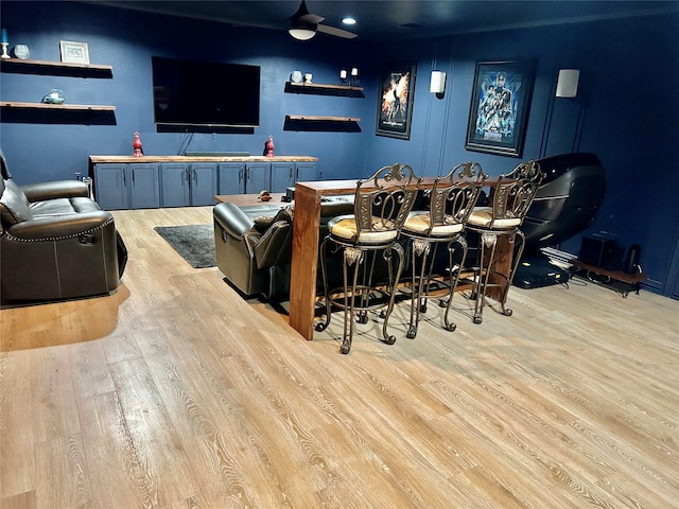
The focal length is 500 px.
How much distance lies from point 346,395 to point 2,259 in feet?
8.04

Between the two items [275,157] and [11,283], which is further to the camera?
[275,157]

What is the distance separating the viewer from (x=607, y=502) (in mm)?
2020

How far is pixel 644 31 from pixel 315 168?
189 inches

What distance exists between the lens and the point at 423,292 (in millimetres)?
4133

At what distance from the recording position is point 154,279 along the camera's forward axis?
4.15 metres

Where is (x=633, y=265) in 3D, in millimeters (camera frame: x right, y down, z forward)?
(2680, 101, 4566)

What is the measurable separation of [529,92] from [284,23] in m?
3.47

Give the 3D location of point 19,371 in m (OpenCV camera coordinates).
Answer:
(-1.72, 0.63, 2.69)

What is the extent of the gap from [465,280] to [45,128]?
5.36m

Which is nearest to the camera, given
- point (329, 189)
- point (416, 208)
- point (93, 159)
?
point (329, 189)

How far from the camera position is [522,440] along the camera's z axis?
237 cm

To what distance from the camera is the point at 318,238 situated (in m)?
3.18

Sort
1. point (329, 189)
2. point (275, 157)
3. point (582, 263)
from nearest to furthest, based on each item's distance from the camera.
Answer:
point (329, 189) → point (582, 263) → point (275, 157)

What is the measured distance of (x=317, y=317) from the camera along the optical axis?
362 cm

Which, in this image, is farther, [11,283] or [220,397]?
[11,283]

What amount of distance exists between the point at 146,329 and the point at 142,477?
142 centimetres

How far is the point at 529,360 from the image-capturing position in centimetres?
315

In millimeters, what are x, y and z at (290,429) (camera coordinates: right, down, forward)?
(-230, 820, 2344)

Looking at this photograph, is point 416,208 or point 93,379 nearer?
point 93,379

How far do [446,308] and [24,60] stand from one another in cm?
555

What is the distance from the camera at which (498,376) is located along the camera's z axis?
2924 millimetres

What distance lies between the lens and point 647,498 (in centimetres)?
204
